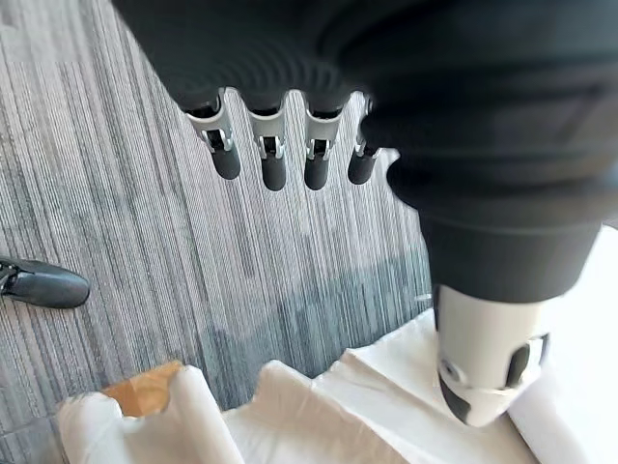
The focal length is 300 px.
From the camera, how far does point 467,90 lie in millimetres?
46

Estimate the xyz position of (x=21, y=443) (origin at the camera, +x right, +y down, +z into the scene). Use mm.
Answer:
(-523, 345, 528)

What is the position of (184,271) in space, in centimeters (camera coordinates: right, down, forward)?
(-28.8, 4.8, 67.0)

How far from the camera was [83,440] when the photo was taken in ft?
1.288

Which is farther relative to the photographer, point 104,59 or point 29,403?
point 104,59

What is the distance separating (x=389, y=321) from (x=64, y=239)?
0.858 m

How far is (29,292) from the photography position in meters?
0.492

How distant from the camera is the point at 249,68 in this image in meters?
0.069

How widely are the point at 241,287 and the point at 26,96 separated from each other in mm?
535

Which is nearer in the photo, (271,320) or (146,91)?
(146,91)

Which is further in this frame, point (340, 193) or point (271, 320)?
point (340, 193)

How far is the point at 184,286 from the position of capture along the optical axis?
66.9 centimetres

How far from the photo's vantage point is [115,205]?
604 mm

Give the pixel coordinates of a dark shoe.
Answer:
[43,284]

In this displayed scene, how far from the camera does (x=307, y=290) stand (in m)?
0.825

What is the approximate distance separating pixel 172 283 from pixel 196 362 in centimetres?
18.5

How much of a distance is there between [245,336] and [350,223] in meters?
0.426

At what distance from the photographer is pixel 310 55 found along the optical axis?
0.200ft
